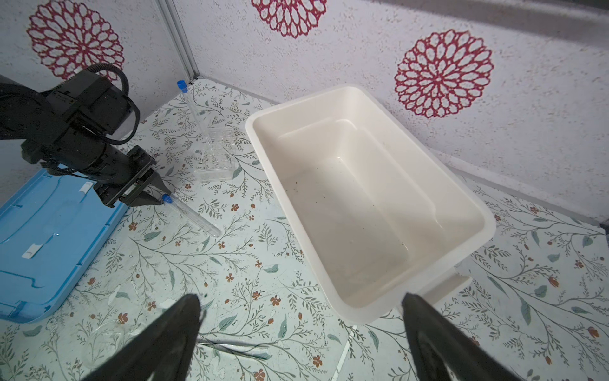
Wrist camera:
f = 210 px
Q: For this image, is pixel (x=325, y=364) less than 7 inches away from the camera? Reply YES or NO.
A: NO
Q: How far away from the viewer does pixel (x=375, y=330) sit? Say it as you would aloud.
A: Fourteen inches
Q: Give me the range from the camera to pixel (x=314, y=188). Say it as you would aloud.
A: Nineteen inches
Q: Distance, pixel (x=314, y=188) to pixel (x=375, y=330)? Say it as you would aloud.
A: Eleven inches
